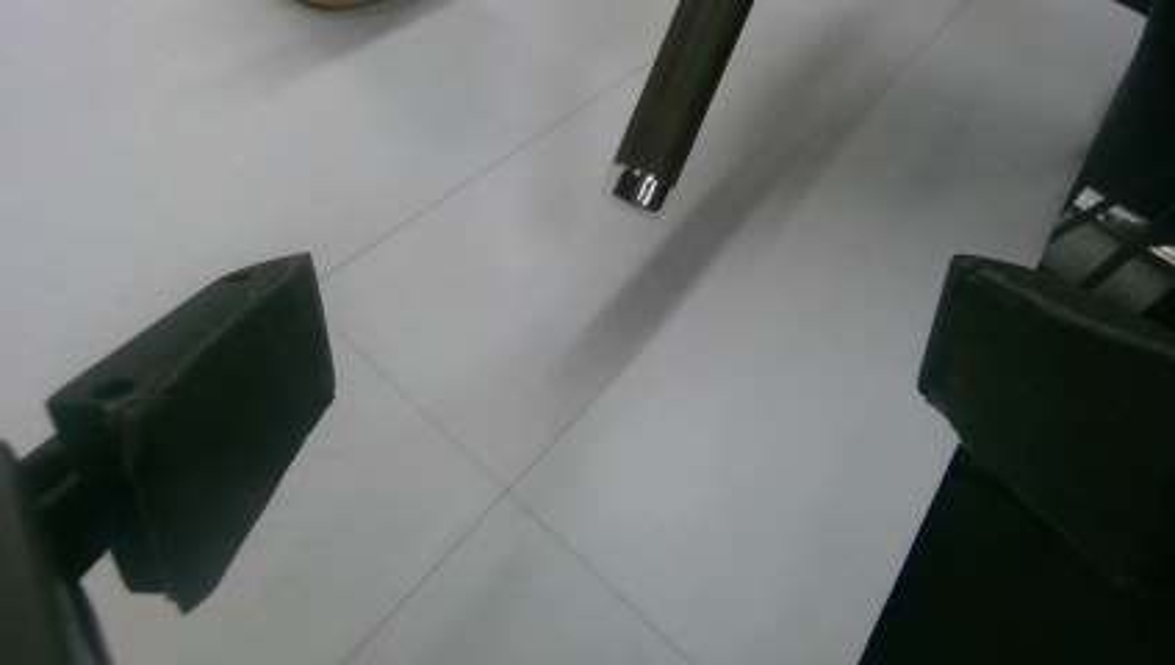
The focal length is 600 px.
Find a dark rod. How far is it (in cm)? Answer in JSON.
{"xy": [683, 114], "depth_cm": 16.4}
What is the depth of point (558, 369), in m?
0.200
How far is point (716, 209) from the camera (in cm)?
25.2
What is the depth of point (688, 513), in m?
0.185
